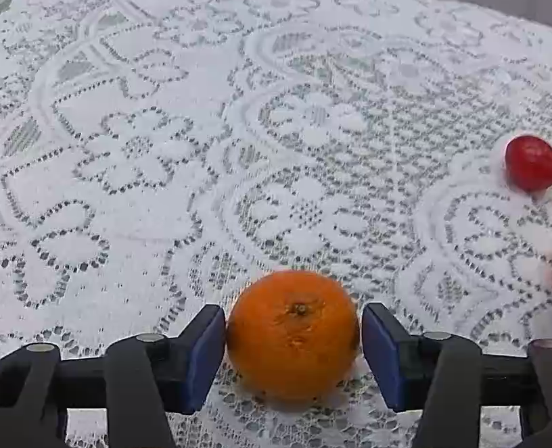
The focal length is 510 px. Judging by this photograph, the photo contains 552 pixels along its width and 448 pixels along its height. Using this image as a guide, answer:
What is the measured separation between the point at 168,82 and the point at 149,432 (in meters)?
0.26

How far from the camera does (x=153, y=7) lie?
0.36m

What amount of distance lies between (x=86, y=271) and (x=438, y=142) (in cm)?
19.9

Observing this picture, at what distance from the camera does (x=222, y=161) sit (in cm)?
25.1

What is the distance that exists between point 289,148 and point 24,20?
257 millimetres

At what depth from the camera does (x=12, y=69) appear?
0.30 meters

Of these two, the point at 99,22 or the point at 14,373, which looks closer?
the point at 14,373

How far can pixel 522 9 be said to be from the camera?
4.329 ft

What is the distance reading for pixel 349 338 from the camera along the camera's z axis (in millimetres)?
152

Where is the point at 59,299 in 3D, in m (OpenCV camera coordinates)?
(-0.087, 0.031, 0.189)

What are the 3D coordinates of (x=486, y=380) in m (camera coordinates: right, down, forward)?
(0.042, 0.032, 0.091)

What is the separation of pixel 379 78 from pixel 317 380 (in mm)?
227

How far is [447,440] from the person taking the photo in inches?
2.64

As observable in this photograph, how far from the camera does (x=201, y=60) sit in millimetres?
313

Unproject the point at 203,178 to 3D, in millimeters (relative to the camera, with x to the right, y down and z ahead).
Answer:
(-35, -22, 242)

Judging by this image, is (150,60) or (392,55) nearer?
(150,60)

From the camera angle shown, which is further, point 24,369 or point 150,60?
point 150,60

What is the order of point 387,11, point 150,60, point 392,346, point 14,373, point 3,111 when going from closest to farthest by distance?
point 14,373 → point 392,346 → point 3,111 → point 150,60 → point 387,11

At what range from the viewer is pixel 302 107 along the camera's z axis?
0.933ft

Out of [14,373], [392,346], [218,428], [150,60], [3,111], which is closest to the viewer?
[14,373]

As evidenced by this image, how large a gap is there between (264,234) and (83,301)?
0.270 feet

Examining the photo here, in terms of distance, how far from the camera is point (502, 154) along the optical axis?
10.78 inches

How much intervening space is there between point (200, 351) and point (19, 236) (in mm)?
134
